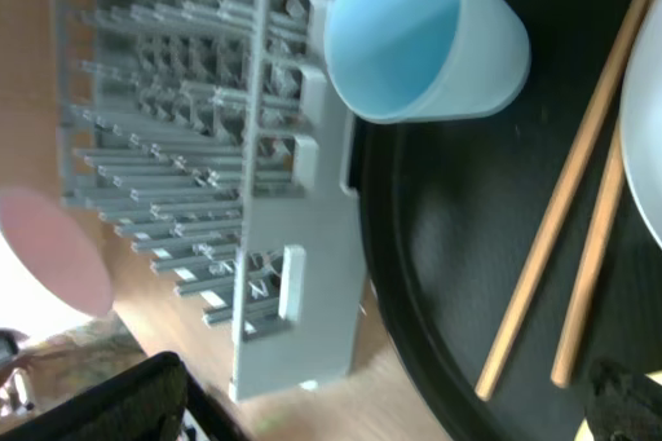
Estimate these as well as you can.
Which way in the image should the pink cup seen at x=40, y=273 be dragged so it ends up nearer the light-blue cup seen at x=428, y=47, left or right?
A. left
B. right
B.
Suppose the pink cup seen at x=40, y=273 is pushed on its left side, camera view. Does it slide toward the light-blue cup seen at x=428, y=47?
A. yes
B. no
A.
